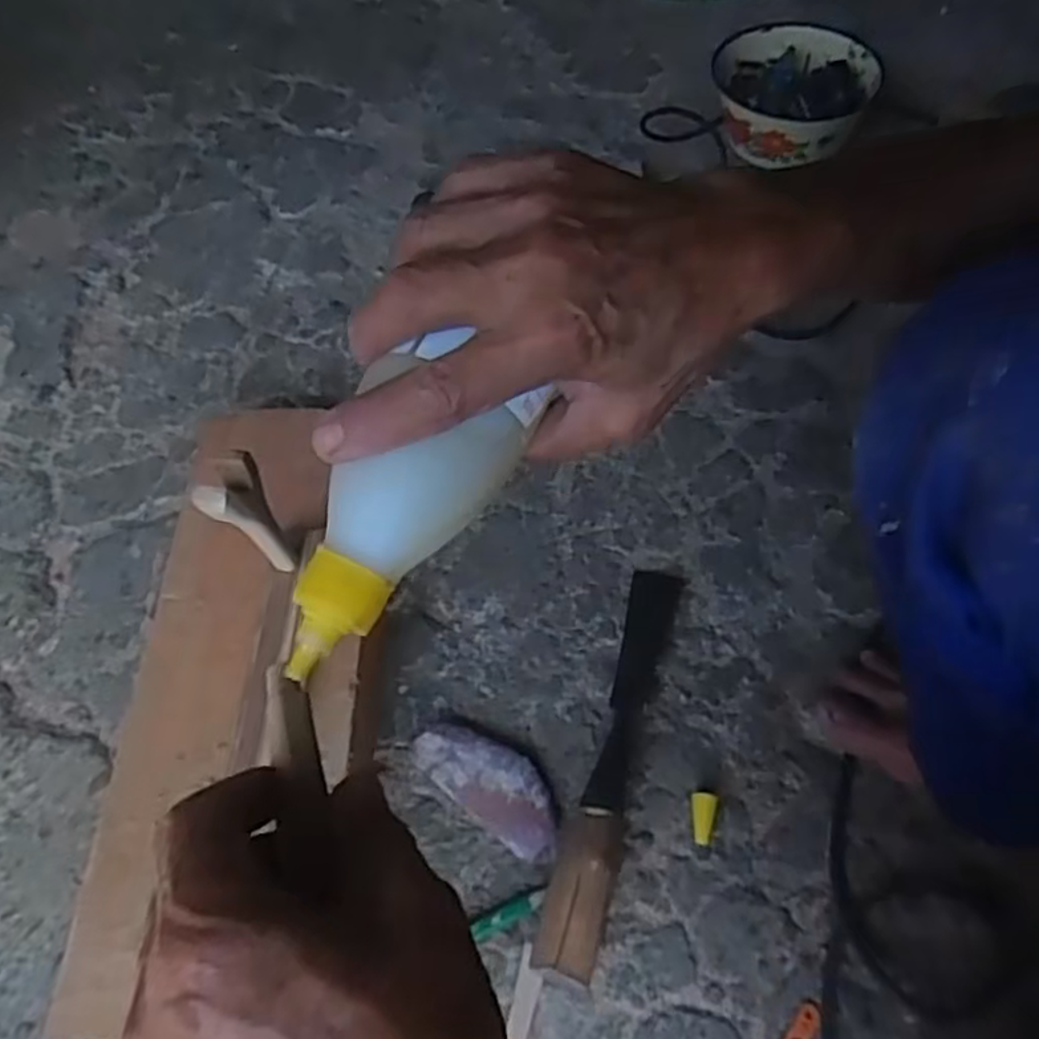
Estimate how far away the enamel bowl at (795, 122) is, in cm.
95.4
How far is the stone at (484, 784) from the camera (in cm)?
58.9
